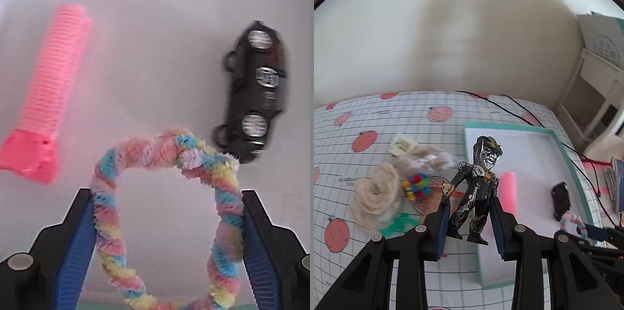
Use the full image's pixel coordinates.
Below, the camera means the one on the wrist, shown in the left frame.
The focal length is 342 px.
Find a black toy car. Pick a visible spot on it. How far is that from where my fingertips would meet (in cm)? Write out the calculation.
Where the fingertips would meet: pixel (165, 202), depth ≈ 12.9 cm
Black toy car: pixel (254, 88), depth ≈ 15.4 cm
Ahead = object depth − fingertip depth = 15.4 − 12.9 = 2.5 cm
Right of the fingertips ≈ 4.1 cm
Down from the fingertips ≈ -4.5 cm
Total distance = √(ahead² + right² + down²) = √(2.5² + 4.1² + (-4.5)²) = 6.6 cm
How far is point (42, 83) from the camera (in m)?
0.181
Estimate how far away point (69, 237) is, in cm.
8.9
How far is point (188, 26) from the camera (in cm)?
20.5
